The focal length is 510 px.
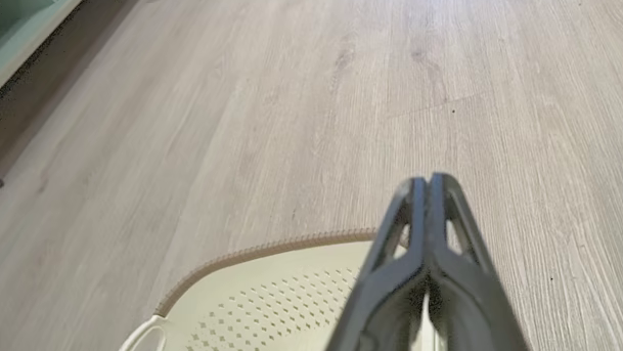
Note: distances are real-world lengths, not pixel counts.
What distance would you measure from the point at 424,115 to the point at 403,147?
0.074 m

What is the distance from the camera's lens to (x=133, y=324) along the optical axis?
842 millimetres

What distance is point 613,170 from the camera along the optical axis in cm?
58.6

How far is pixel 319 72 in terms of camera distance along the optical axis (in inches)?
42.04

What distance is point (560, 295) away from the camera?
531 mm

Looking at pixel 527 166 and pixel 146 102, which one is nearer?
pixel 527 166

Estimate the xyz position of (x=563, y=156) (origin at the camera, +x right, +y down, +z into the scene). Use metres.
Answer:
(0.334, -0.021, 0.637)

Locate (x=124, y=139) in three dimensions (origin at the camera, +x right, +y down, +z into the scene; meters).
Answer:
(-0.408, -0.084, 1.254)

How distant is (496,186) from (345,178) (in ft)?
0.818

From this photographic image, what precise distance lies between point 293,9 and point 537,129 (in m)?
0.831

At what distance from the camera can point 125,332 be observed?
2.754 feet

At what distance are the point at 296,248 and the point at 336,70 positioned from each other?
567mm

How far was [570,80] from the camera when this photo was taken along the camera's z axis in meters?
0.714

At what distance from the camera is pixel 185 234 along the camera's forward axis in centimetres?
92.2

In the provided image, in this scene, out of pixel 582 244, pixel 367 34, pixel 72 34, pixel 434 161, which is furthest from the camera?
pixel 72 34

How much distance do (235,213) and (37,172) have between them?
2.203 ft

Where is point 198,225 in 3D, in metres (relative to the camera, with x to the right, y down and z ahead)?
(-0.178, 0.080, 0.920)

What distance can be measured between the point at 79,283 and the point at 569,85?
0.863 meters

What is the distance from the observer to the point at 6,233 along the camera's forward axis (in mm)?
1206

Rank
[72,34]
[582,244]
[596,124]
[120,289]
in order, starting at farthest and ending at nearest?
[72,34] > [120,289] > [596,124] > [582,244]

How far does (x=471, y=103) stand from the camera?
2.585ft

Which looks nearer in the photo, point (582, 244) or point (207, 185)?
point (582, 244)

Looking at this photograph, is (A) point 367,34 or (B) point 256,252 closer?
(B) point 256,252
